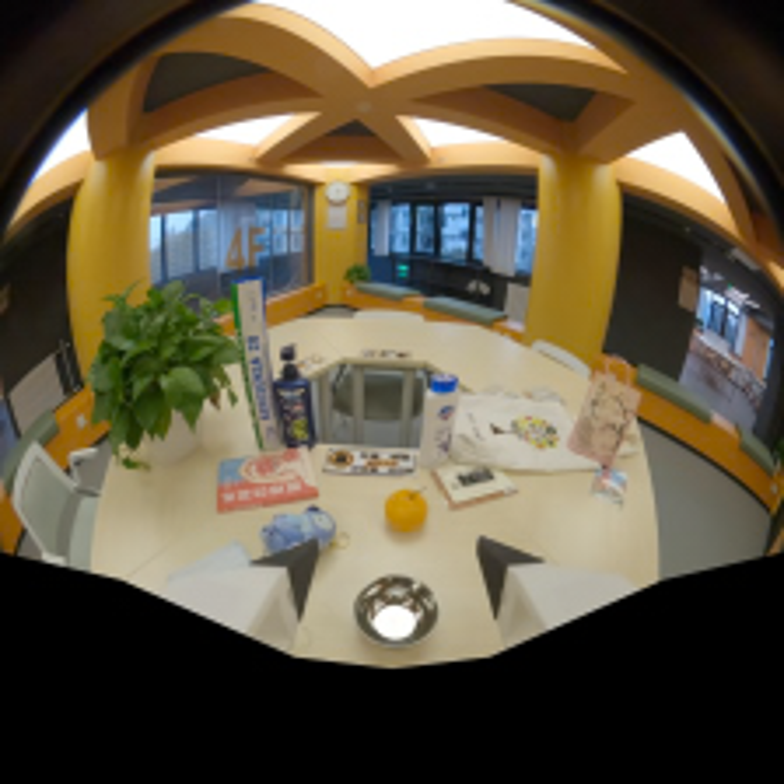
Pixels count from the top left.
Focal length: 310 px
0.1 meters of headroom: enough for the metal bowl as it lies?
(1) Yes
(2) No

1

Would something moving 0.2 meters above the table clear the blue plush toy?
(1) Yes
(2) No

1

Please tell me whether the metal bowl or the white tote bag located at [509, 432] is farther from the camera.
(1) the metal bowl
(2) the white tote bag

2

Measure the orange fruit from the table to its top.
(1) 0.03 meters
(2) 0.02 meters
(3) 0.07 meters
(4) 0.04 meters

3

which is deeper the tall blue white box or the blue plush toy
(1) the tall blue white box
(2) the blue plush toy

1

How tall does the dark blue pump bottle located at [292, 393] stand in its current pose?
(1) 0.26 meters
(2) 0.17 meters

2

